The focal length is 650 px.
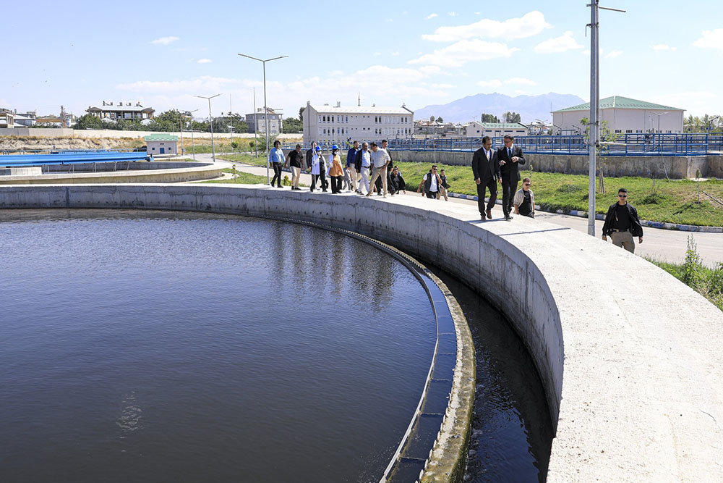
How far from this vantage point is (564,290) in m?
8.43

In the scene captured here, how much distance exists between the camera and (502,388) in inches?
346

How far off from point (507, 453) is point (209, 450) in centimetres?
322

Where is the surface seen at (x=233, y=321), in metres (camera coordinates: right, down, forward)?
(-2.31, 1.43, 11.64)

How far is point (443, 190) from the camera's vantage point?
23.0 meters

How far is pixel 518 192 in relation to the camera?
16.2m

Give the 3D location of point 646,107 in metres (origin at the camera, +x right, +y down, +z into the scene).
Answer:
(33.42, -15.71, 76.12)

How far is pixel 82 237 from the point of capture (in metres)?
22.0

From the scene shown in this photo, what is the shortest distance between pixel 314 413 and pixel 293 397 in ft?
1.80

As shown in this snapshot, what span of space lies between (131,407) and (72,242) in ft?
47.6

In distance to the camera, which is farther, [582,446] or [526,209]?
[526,209]

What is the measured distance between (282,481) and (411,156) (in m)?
48.4

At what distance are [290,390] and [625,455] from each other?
497 cm

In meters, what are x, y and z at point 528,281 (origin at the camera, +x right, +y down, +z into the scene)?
(2.64, 0.63, 10.23)

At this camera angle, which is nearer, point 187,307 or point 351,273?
point 187,307

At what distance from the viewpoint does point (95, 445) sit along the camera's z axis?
7.09 meters

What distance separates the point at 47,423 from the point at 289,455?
3049 mm

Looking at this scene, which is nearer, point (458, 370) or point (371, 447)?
point (371, 447)

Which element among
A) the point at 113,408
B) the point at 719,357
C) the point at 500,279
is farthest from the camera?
the point at 500,279

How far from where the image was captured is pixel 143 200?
3122 cm

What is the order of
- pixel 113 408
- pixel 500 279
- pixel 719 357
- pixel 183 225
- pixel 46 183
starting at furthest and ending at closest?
pixel 46 183
pixel 183 225
pixel 500 279
pixel 113 408
pixel 719 357

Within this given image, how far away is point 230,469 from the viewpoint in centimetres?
655

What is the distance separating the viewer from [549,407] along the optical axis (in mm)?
7957
